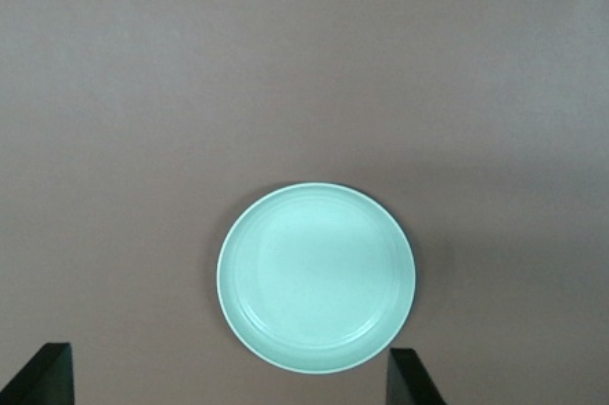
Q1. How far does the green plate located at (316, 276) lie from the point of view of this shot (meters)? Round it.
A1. 0.56

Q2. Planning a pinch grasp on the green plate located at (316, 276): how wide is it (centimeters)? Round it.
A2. 20

